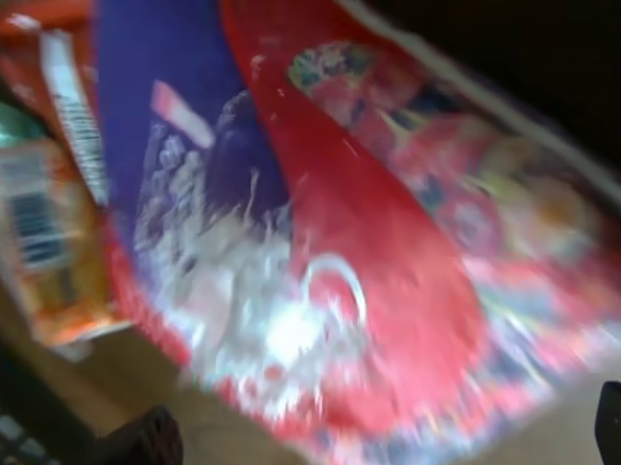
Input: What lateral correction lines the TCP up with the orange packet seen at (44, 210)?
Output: 11.9 centimetres to the left
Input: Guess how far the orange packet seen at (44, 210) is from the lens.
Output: about 16.8 centimetres
